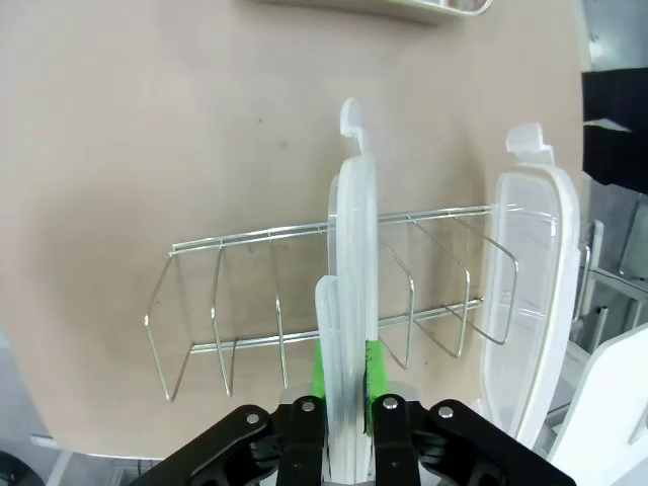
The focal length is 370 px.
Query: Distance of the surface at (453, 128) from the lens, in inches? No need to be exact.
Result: The surface at (453, 128) sits about 11 inches away.
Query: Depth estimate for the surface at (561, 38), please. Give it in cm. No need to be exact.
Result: I'd say 27 centimeters.
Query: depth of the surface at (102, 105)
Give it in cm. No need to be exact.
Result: The camera is 22 centimeters from the surface at (102, 105).
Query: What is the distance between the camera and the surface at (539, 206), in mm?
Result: About 196 millimeters.
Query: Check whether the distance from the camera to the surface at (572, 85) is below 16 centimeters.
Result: no
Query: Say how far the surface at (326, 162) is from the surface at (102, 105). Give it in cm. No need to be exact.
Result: 18 centimeters or so.
